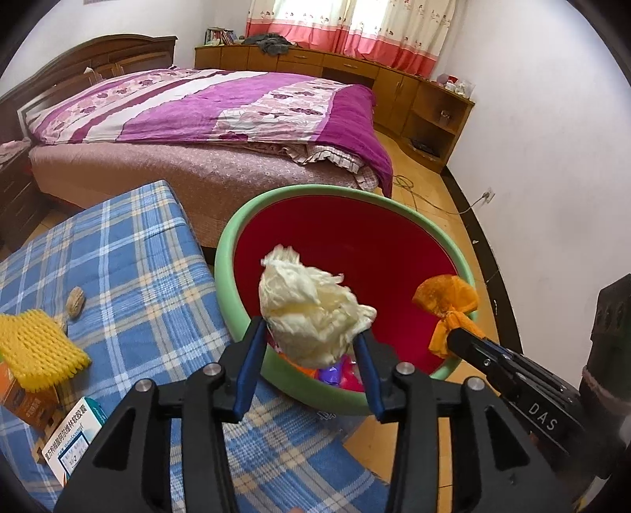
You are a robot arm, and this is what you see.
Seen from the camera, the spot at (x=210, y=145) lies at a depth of 56.5 cm.
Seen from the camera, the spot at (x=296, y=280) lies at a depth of 11.0 cm.
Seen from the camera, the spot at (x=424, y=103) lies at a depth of 182.5 cm.
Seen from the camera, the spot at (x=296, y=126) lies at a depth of 53.8 cm.
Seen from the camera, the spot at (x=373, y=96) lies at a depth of 161.6 cm.
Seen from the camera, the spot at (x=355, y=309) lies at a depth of 10.9 cm.
